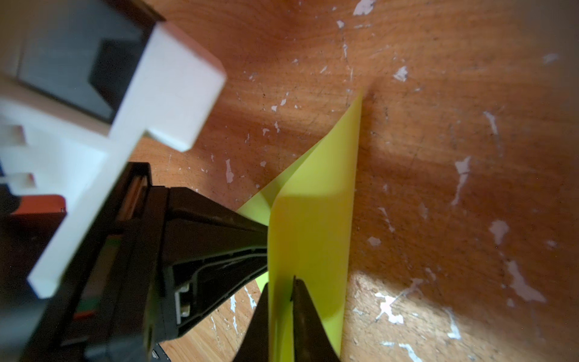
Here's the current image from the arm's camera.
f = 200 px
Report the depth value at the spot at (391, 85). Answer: Maybe 10.8 cm.
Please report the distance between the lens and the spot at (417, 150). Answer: Estimated at 10.3 cm.
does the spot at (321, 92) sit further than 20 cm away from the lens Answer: No.
